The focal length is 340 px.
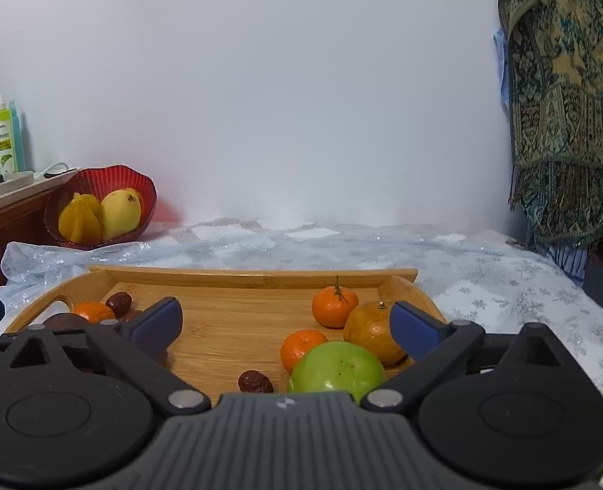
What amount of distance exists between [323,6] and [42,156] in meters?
0.75

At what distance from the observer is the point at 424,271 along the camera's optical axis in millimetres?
405

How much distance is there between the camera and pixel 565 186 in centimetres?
44.8

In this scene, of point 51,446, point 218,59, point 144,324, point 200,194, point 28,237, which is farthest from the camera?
point 200,194

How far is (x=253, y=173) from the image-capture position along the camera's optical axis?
649 mm

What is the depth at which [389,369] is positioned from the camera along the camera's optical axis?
0.773 feet

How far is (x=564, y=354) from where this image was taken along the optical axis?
6.6cm

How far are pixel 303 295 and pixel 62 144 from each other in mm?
704

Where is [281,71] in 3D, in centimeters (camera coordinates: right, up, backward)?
(-3.5, 31.9, -57.0)

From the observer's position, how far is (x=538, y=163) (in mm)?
479

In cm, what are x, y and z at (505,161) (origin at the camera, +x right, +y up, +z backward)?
(42.8, 16.6, -60.3)

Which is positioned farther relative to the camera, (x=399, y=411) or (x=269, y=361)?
(x=269, y=361)

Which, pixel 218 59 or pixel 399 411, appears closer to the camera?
pixel 399 411

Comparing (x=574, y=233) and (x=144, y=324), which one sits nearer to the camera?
(x=144, y=324)

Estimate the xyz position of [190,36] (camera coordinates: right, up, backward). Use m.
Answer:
(-0.215, 0.403, -0.547)

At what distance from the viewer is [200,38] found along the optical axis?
548 mm

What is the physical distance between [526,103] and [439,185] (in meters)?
0.25

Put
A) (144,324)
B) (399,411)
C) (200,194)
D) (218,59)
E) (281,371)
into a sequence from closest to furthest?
(399,411), (144,324), (281,371), (218,59), (200,194)

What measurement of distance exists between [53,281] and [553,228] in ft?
2.57

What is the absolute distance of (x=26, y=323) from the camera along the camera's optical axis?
0.766ft

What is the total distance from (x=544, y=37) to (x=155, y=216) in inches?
35.44

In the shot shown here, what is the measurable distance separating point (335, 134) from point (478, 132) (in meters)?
0.29

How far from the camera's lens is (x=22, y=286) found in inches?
13.92
